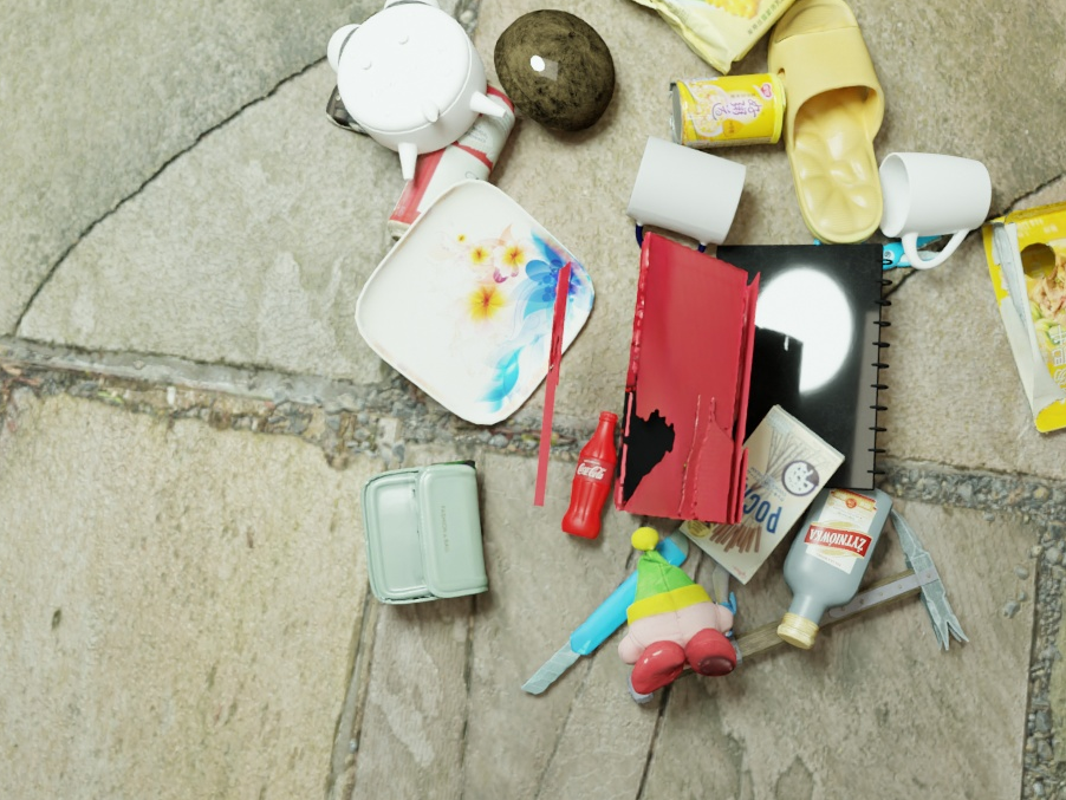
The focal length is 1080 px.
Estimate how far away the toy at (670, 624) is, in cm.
98.2
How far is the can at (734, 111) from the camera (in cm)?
105.5
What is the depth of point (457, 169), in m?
0.99
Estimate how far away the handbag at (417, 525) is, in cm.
98.2
